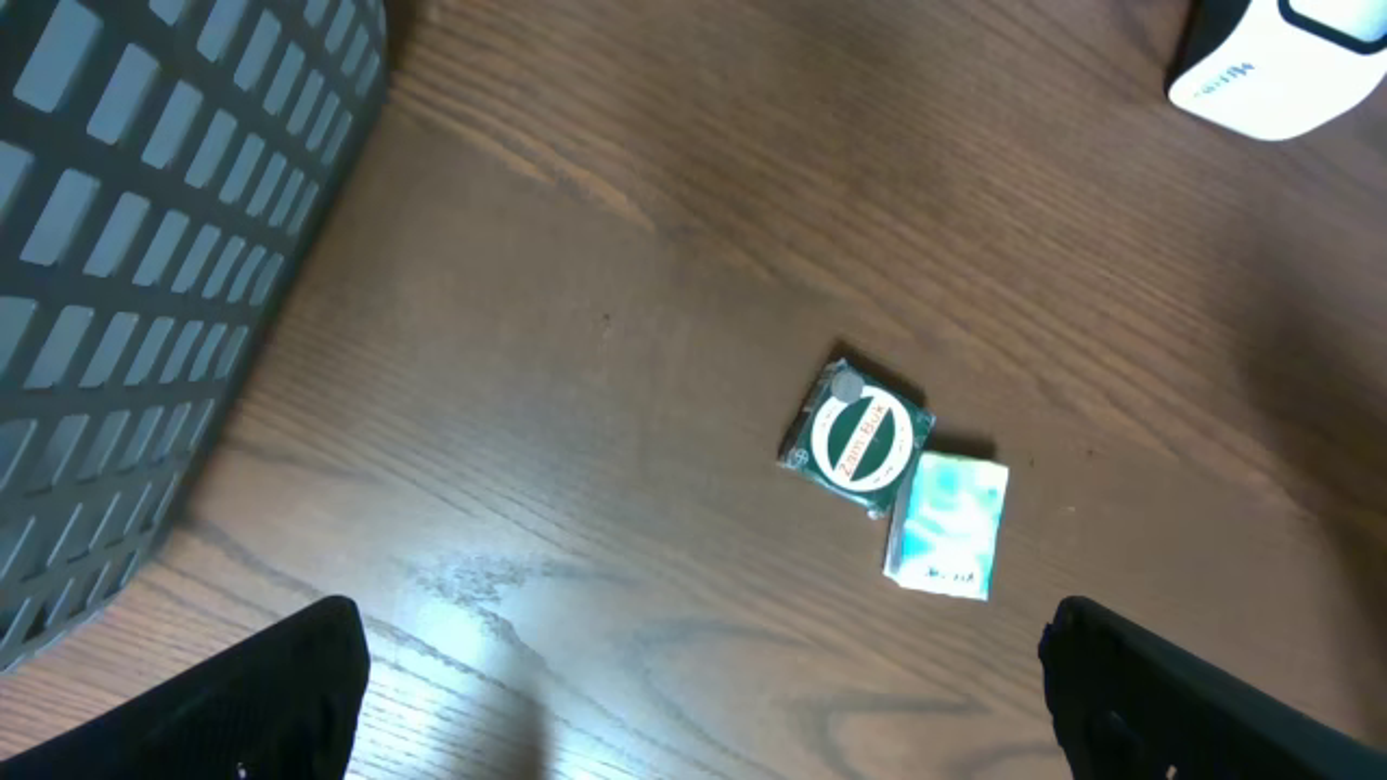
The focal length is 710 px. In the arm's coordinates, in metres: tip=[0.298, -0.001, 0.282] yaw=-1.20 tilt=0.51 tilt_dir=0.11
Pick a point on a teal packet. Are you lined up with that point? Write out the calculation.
Teal packet: at (941, 549)
Where the gripper would land: (620, 471)
Error right in the image ≈ 0.170 m
Error up in the image ≈ -0.039 m
Image right, in the arm's axes = (cos(yaw), sin(yaw)) = (cos(-1.20), sin(-1.20)) = (0.362, -0.932)
Image up, in the arm's axes = (-sin(yaw), cos(yaw)) = (0.932, 0.362)
Move = error right * image right + error up * image up = 0.170 * (0.362, -0.932) + (-0.039) * (0.932, 0.362) = (0.025, -0.173) m
New position = tip + move = (0.298, -0.001) + (0.025, -0.173) = (0.323, -0.174) m
Length of the move = sqrt(0.025^2 + (-0.173)^2) = 0.175 m
Lined up (within 0.02 m)? 0.175 >= 0.02, so no
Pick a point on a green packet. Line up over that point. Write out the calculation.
Green packet: at (854, 440)
Where the gripper would land: (620, 471)
Error right in the image ≈ 0.123 m
Error up in the image ≈ 0.019 m
Image right, in the arm's axes = (cos(yaw), sin(yaw)) = (cos(-1.20), sin(-1.20)) = (0.362, -0.932)
Image up, in the arm's axes = (-sin(yaw), cos(yaw)) = (0.932, 0.362)
Move = error right * image right + error up * image up = 0.123 * (0.362, -0.932) + 0.019 * (0.932, 0.362) = (0.062, -0.108) m
New position = tip + move = (0.298, -0.001) + (0.062, -0.108) = (0.360, -0.109) m
Length of the move = sqrt(0.062^2 + (-0.108)^2) = 0.125 m
Lined up before moving (within 0.02 m)? 0.125 >= 0.02, so no
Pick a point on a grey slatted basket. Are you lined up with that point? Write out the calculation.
Grey slatted basket: at (189, 107)
Where the gripper would land: (620, 471)
Error right in the image ≈ -0.138 m
Error up in the image ≈ 0.122 m
Image right, in the arm's axes = (cos(yaw), sin(yaw)) = (cos(-1.20), sin(-1.20)) = (0.362, -0.932)
Image up, in the arm's axes = (-sin(yaw), cos(yaw)) = (0.932, 0.362)
Move = error right * image right + error up * image up = -0.138 * (0.362, -0.932) + 0.122 * (0.932, 0.362) = (0.064, 0.173) m
New position = tip + move = (0.298, -0.001) + (0.064, 0.173) = (0.362, 0.172) m
Length of the move = sqrt(0.064^2 + 0.173^2) = 0.184 m
Lined up (within 0.02 m)? 0.184 >= 0.02, so no
